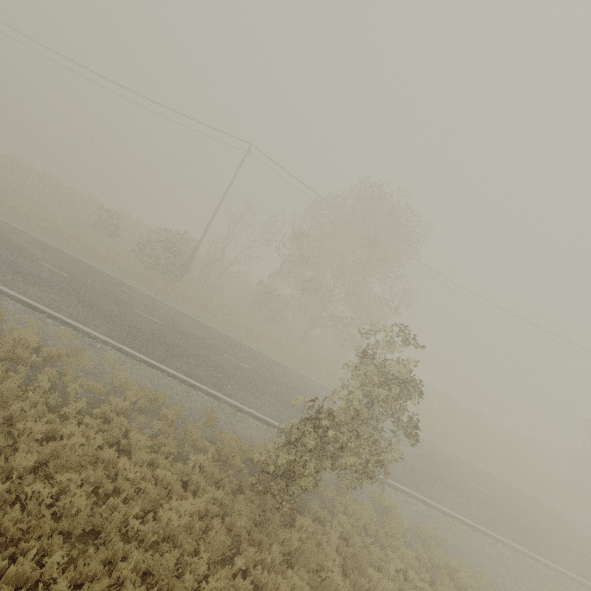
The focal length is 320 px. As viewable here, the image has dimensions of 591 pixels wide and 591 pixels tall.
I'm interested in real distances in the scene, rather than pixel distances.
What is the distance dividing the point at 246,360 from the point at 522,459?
97.7ft

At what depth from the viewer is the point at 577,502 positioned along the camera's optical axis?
26.9 meters

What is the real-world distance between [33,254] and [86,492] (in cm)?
1386

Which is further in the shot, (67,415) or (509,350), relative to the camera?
(509,350)

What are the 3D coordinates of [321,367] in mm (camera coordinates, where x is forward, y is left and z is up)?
(24260, -1923, -5418)

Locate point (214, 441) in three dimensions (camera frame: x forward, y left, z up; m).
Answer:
(10.53, 2.66, -4.77)

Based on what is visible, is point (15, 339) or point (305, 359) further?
point (305, 359)

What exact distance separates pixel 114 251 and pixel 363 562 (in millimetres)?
24090

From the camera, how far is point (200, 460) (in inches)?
352

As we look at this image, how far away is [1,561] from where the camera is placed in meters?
5.30

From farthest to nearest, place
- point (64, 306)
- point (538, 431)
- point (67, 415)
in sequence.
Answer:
point (538, 431) > point (64, 306) > point (67, 415)

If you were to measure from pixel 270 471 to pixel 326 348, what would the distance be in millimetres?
21772

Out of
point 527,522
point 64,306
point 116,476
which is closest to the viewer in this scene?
point 116,476

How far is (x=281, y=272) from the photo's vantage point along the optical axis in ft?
93.2

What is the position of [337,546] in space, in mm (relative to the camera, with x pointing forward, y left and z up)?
(9379, -1192, -7204)

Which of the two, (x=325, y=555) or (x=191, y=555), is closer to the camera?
(x=191, y=555)

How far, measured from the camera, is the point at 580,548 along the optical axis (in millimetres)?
17620

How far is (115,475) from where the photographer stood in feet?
25.7

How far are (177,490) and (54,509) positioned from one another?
7.91 feet

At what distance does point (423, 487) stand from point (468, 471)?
687 centimetres
